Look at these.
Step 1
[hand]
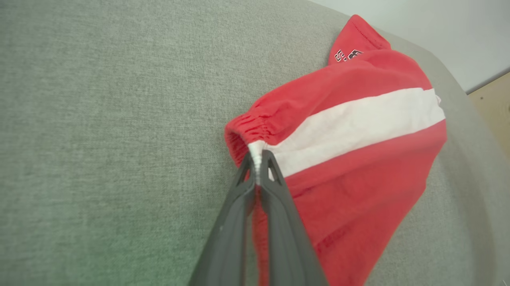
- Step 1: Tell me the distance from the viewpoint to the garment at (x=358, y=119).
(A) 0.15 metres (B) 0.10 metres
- A
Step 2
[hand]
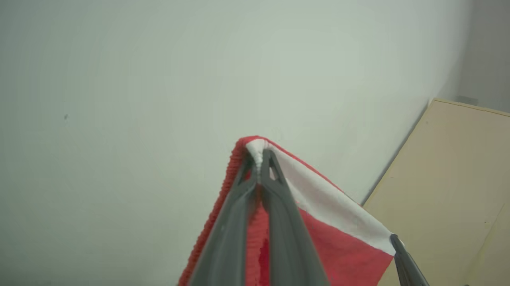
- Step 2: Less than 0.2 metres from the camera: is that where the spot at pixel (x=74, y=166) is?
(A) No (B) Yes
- A
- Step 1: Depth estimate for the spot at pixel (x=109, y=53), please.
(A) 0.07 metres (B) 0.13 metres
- B
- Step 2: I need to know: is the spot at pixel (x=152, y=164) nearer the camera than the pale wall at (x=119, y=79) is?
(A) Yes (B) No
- B
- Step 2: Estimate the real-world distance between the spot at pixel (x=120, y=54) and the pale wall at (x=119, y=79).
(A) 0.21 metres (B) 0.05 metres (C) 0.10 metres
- B
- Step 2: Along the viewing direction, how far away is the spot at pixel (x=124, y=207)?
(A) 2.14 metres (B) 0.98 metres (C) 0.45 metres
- C
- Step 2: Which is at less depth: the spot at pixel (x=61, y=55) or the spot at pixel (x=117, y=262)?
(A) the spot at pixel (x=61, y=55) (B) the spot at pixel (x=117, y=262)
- A
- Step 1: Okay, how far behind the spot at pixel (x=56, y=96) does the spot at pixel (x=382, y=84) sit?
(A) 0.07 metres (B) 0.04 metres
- A
